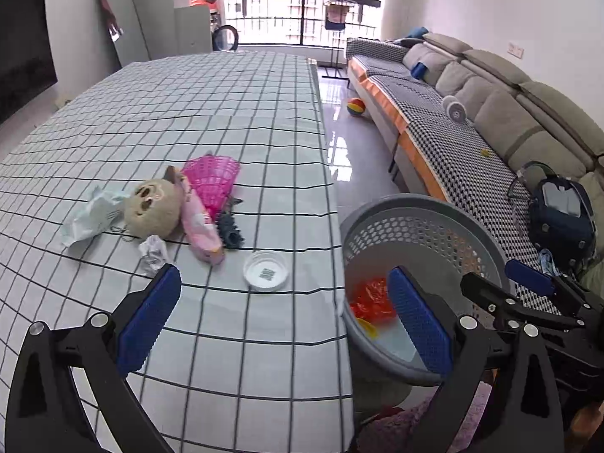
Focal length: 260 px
The white round cap: how wide? Give it in centimetres. 4.1
Which is at a greater distance from the camera, the red plastic bag or the white round cap? red plastic bag
